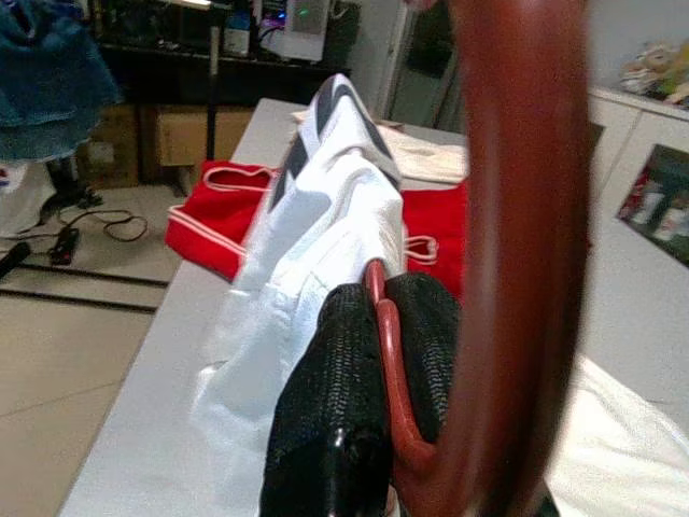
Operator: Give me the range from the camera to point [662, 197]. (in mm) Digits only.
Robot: 1058
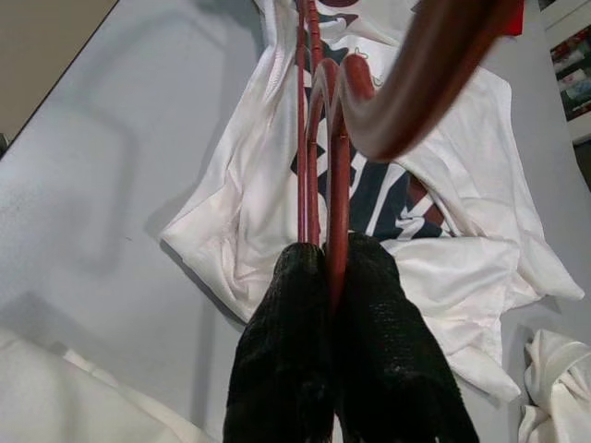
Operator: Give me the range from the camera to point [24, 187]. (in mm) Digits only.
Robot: 188
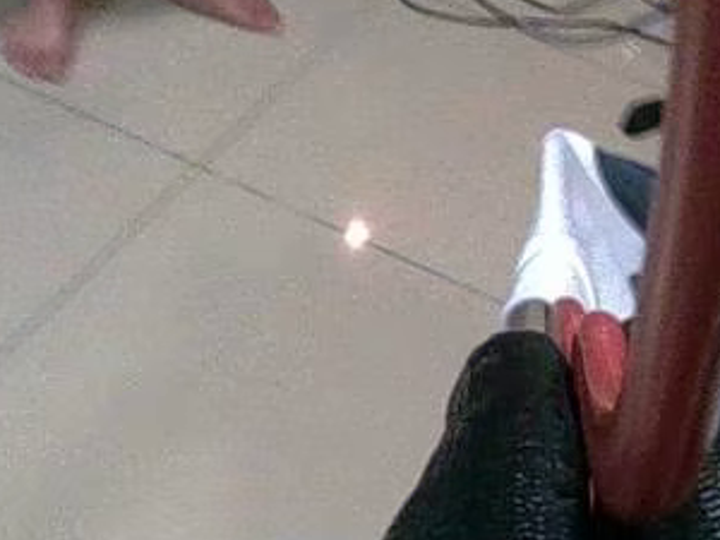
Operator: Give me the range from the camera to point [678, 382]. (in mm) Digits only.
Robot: 55
